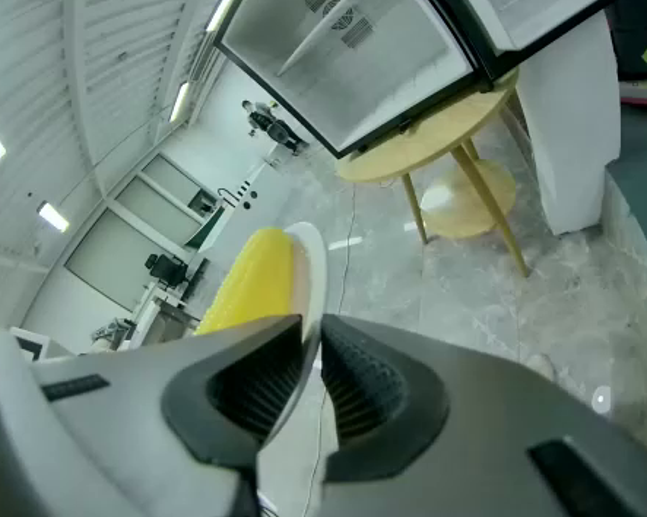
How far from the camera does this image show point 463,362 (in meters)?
0.07

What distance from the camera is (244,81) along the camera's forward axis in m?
3.35

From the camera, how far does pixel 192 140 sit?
4171 mm

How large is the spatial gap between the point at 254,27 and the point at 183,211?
5109 millimetres

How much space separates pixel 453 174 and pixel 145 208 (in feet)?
18.06

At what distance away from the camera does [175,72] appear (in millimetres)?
2432

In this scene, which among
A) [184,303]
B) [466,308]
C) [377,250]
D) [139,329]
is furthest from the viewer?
[184,303]

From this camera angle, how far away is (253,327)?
0.321ft

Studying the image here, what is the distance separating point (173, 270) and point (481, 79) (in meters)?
5.13

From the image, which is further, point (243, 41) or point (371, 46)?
point (371, 46)

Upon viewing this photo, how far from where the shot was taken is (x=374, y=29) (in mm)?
381

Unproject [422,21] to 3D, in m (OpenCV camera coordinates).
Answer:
(0.257, -0.564, 0.324)

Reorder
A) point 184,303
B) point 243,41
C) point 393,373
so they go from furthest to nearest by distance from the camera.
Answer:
1. point 184,303
2. point 243,41
3. point 393,373

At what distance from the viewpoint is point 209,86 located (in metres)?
3.43

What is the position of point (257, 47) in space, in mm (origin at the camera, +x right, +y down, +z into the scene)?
(-171, -536, 395)

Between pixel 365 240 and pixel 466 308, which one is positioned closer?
pixel 466 308

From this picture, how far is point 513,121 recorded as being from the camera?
31.17 inches

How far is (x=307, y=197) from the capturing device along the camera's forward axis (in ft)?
8.26

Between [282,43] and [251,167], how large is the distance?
15.772 feet

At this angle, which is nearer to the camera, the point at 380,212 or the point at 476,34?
the point at 476,34

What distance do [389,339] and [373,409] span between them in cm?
2.9

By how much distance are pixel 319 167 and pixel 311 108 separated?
2474mm

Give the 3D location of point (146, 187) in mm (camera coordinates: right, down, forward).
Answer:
(-3960, -1418, 3935)
